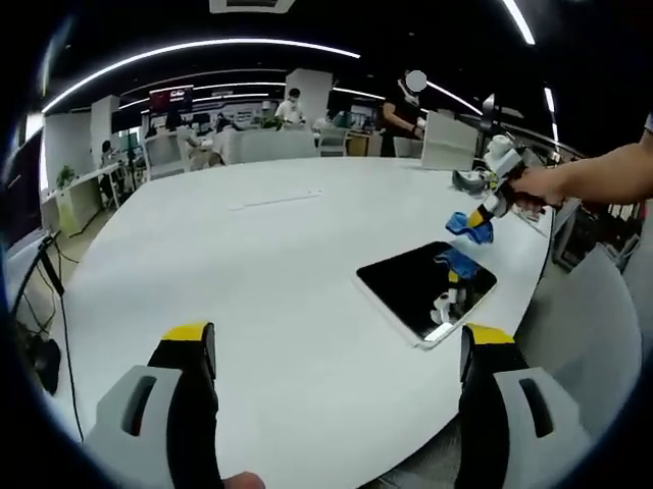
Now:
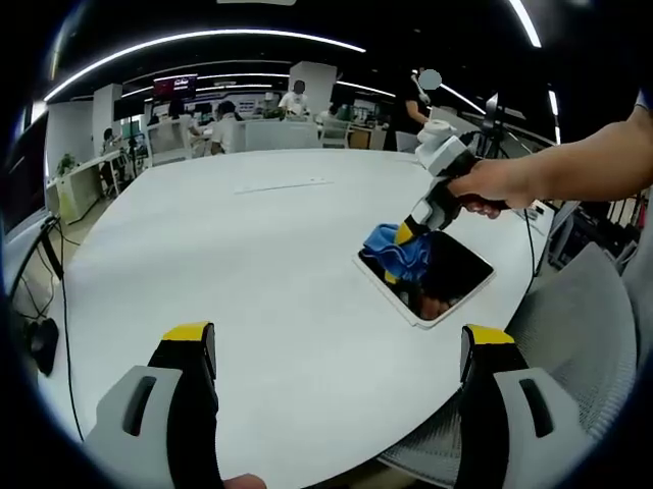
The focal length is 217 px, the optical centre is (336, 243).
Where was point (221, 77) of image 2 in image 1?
[218, 87]
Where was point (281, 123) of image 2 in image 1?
[278, 133]
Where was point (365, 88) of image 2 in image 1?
[362, 93]
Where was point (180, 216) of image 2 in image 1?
[177, 233]
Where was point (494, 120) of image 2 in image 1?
[491, 120]
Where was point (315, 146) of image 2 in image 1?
[314, 154]
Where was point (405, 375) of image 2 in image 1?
[406, 397]
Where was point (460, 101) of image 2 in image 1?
[457, 103]
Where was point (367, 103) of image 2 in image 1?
[365, 109]
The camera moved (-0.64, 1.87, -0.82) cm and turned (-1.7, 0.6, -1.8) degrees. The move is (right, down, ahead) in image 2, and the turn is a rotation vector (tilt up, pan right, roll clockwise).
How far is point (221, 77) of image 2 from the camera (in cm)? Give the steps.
Match in image 1: (218, 87)
Lens distortion: too large to triangulate
Depth ~ 356.7 cm
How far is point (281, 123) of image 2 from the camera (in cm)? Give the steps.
Match in image 1: (278, 133)
Lens distortion: too large to triangulate
Depth ~ 112.0 cm
